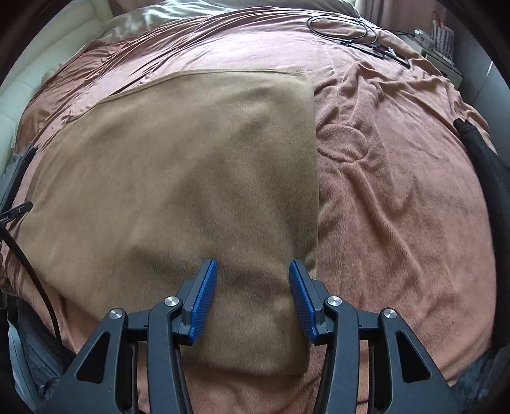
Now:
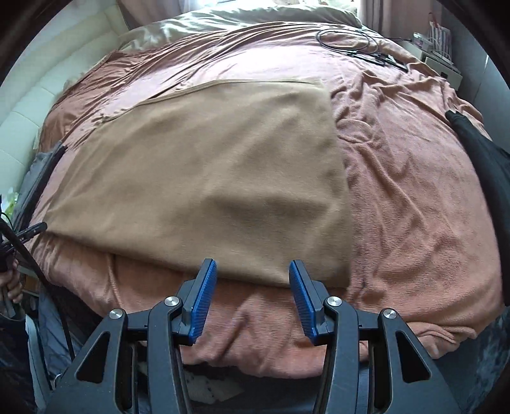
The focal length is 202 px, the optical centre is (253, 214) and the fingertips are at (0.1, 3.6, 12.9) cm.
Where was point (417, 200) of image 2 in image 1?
[417, 247]
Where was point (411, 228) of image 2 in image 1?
[403, 291]
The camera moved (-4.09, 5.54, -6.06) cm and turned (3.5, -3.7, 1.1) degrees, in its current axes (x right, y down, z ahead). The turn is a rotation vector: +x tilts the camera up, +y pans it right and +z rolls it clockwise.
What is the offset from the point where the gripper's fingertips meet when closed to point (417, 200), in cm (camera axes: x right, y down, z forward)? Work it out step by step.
Same point in image 1: (417, 247)
Lens distortion: too large to triangulate
Estimated depth ~ 19.1 cm
Right of the camera ~ 20.8 cm
Down from the camera ~ -1.8 cm
Offset = (right, down, depth) - fingertips = (20.8, -1.8, 19.1) - (0.1, 3.6, 12.9) = (20.7, -5.4, 6.2) cm
If I closed now, would that point be between the fingertips? no
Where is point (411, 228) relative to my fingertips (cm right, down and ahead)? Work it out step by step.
Same point in image 1: (403, 291)
Lens distortion: too large to triangulate
Estimated depth ~ 17.8 cm
Right of the camera ~ 18.3 cm
Down from the camera ~ 1.6 cm
Offset = (right, down, depth) - fingertips = (18.3, 1.6, 17.8) - (0.1, 3.6, 12.9) = (18.2, -2.0, 4.9) cm
If I closed now, would that point be between the fingertips? no
